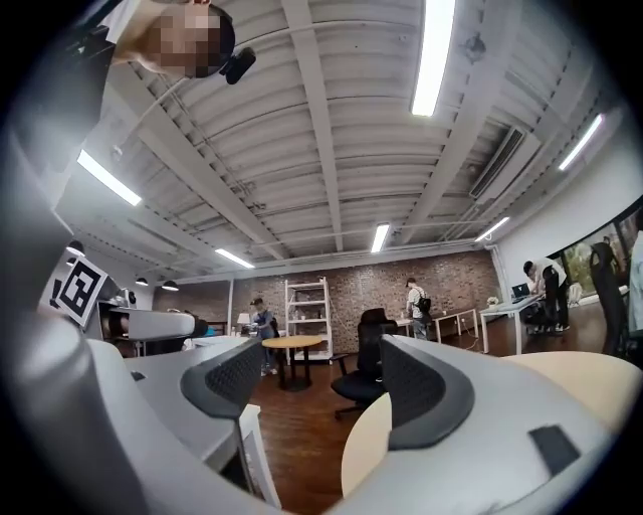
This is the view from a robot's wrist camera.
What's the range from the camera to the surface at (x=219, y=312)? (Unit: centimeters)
It's roughly 430.4 cm from the lens.
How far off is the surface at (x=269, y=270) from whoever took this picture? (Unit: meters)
The surface at (x=269, y=270) sits about 4.576 m away.
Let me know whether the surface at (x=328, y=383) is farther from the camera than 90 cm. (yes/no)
Yes
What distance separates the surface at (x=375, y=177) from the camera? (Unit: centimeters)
Its depth is about 210.8 cm.
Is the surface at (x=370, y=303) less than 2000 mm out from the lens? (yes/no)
No
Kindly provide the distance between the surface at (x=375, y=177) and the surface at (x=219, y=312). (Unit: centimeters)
About 562.8 cm, straight-line.
